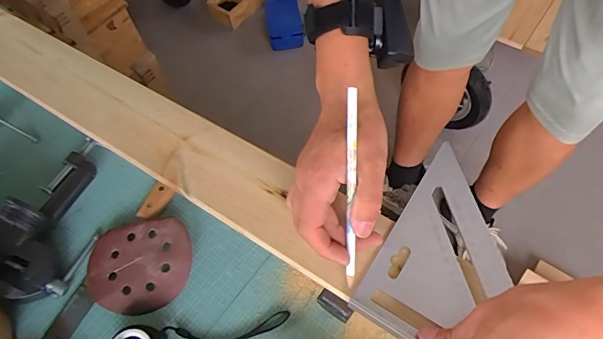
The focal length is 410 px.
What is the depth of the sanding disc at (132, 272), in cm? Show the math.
Edges: (87, 266), (191, 266)
True size across the line of sight ≈ 11.8 cm
Size in pixels = 191 − 87 = 104 px
Distance = focal length × true size ÷ size in pixels = 410 × 11.8 ÷ 104 = 46.5 cm
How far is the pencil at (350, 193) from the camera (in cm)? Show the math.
Edges: (352, 87), (350, 287)
True size across the line of sight ≈ 15.8 cm
Size in pixels = √((352 − 350)² + (287 − 87)²) = 200 px
Distance = focal length × true size ÷ size in pixels = 410 × 15.8 ÷ 200 = 32.4 cm
